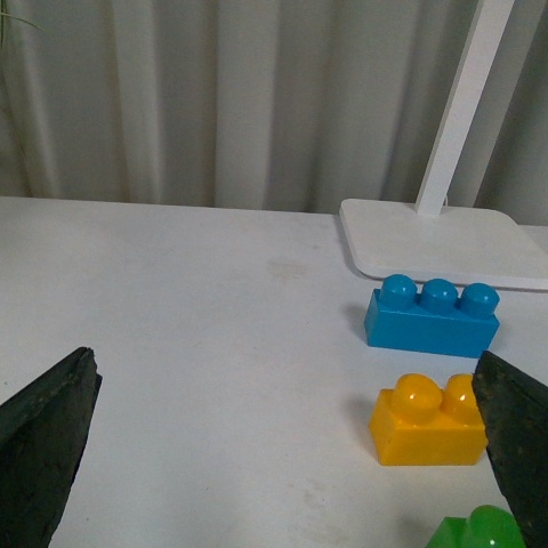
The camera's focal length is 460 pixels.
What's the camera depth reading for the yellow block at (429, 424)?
10.8 inches

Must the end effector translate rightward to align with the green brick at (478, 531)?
yes

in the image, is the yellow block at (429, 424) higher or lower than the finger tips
lower

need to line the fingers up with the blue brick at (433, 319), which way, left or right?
right

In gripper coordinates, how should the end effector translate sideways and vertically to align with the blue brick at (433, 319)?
right by 5.8 inches and down by 5.6 inches

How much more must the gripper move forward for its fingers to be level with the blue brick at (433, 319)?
8.7 inches

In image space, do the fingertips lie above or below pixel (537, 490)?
above

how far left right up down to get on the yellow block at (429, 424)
right by 4.1 inches and down by 5.7 inches

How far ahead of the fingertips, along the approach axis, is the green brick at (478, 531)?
1.7 inches

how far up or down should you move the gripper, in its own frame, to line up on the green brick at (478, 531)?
down by 5.4 inches

